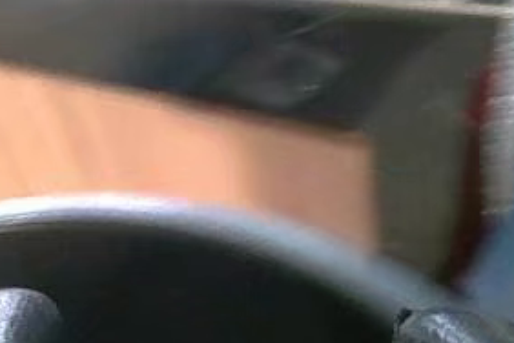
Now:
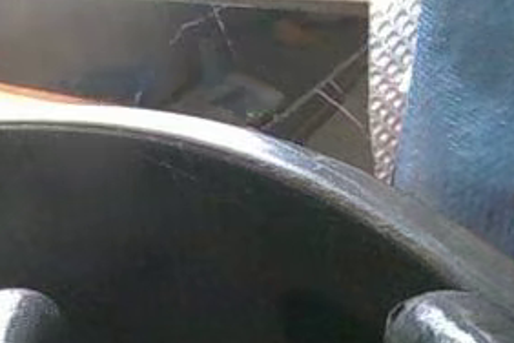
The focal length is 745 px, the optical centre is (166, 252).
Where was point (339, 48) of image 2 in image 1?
[453, 63]
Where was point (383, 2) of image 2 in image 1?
[513, 29]
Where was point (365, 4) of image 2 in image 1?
[484, 21]
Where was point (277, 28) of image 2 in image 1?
[385, 40]
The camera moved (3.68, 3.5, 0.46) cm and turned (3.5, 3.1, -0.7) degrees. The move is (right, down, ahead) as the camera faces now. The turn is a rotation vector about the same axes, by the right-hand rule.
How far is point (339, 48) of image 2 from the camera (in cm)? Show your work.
Same point in image 1: (453, 63)
Lens distortion: small
With the camera's turn undone = (453, 63) rotated by (-3.5, -3.1, 0.7) degrees = (406, 117)
Shift in y = 117 − 48 = 69 px
Pixels from centre = 117 − 252 = -135 px
Depth = (focal length × move down − pixels from centre × move ahead) ÷ shift = (745 × 3.5 − (-135) × 0.46) ÷ 69 = (2607.5 − (-62.1)) ÷ 69 = 2669.6 ÷ 69 = 38.7 cm
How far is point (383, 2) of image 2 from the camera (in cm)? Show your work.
Same point in image 1: (513, 29)
Lens distortion: small
With the camera's turn undone = (513, 29) rotated by (-3.5, -3.1, 0.7) degrees = (462, 86)
Shift in y = 86 − 2 = 84 px
Pixels from centre = 86 − 252 = -166 px
Depth = (focal length × move down − pixels from centre × move ahead) ÷ shift = (745 × 3.5 − (-166) × 0.46) ÷ 84 = (2607.5 − (-76.36)) ÷ 84 = 2683.86 ÷ 84 = 32.0 cm
